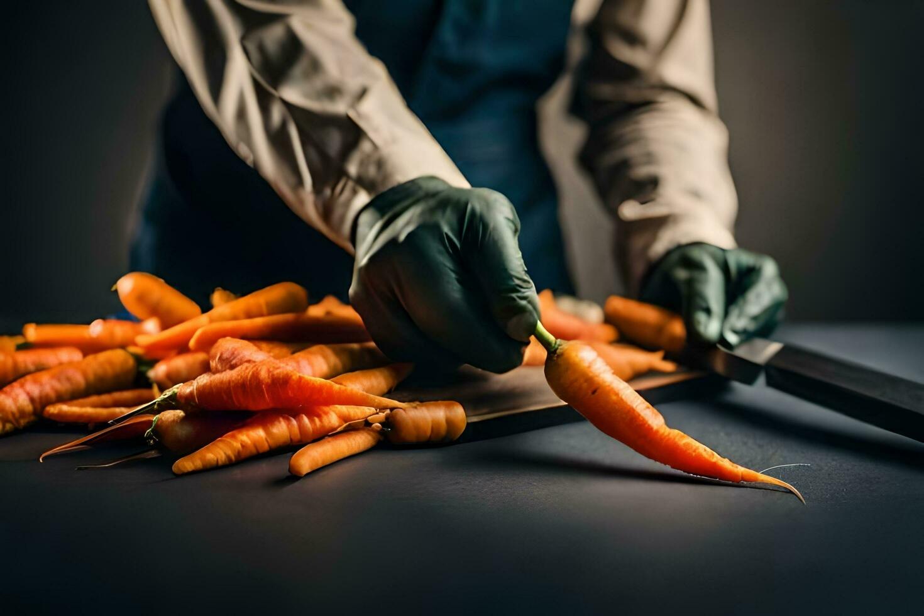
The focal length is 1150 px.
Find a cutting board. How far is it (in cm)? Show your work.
Location: (534, 396)
Opposite edges: (390, 396), (723, 385)
Size in the image = sqrt((723 - 390)**2 + (396 - 385)**2) = 333 px
True size ~ 20.5 cm
Depth = focal length * true size / size in the image = 1150 * 20.5 / 333 = 70.8 cm
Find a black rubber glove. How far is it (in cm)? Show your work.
Location: (444, 277)
Opposite edges: (385, 192), (508, 369)
Size in the image = sqrt((508 - 385)**2 + (369 - 192)**2) = 216 px
True size ~ 12.8 cm
Depth = focal length * true size / size in the image = 1150 * 12.8 / 216 = 68.1 cm
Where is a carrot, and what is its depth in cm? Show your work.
Location: (631, 415)
Opposite edges: (537, 337), (803, 501)
Size in the image = sqrt((803 - 537)**2 + (501 - 337)**2) = 312 px
True size ~ 17.3 cm
Depth = focal length * true size / size in the image = 1150 * 17.3 / 312 = 63.8 cm
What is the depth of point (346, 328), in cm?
76.6
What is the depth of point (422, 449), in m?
0.659
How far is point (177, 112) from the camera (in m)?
0.949
